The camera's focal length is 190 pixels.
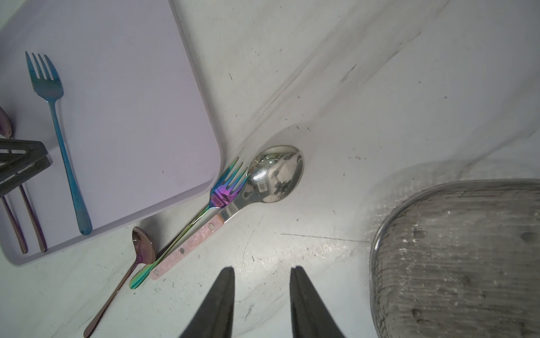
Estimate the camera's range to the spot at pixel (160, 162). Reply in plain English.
Estimated at 20.2 cm.

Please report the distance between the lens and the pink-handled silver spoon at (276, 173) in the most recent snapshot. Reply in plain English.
Somewhere near 15.0 cm.

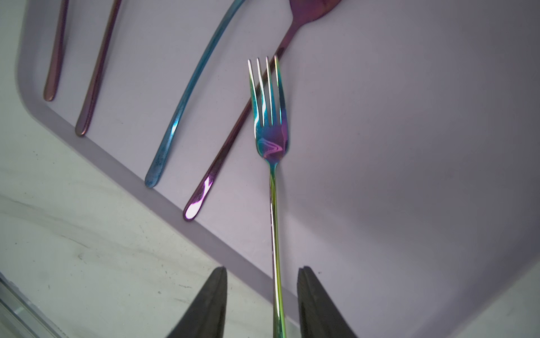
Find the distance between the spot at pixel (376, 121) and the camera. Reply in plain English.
That's 11.8 cm.

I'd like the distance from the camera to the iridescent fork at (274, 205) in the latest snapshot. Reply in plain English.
Somewhere near 13.8 cm.

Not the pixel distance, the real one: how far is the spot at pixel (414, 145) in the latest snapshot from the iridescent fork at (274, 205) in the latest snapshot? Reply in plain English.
Around 9.5 cm.

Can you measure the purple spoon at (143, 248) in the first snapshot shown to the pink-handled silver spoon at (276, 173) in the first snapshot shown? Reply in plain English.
Straight line: 17.1 cm.

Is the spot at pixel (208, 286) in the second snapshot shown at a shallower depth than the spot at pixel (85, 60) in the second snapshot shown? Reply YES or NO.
YES

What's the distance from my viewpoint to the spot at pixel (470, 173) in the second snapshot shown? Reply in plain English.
Somewhere near 11.1 cm.

